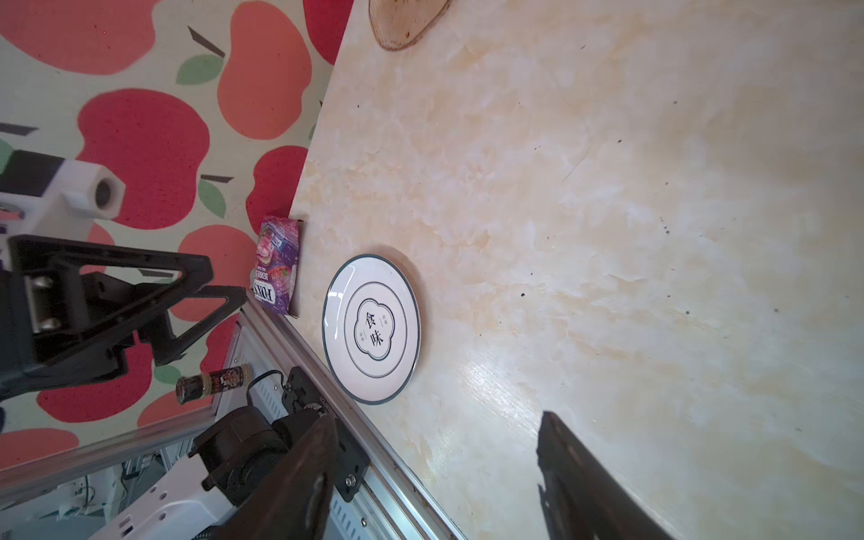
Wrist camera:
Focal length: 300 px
How far away from the viewer does the purple snack packet @ (276, 267) sit in cm?
Answer:
50.1 centimeters.
What's the biggest dimension of the purple snack packet @ (276, 267) in cm?
Answer:
14.5 centimeters.
depth from camera for the spice bottle @ (213, 381)
[cm]
Answer:
53.2 centimeters.
